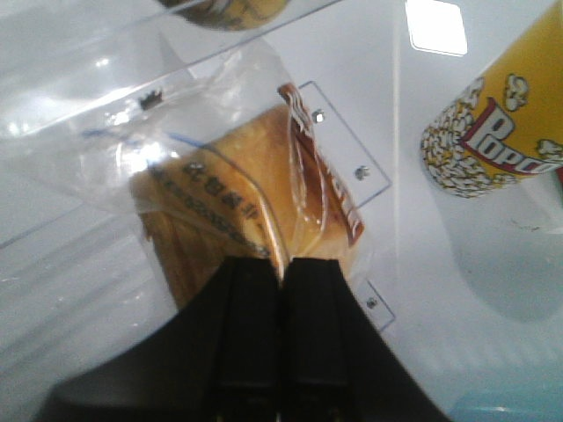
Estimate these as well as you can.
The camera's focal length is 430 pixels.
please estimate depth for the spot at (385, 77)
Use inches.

17.5

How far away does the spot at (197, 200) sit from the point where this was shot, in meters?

0.150

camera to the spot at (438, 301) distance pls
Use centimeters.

36.8

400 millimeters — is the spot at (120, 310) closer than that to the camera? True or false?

true

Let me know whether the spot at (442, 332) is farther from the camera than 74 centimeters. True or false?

false

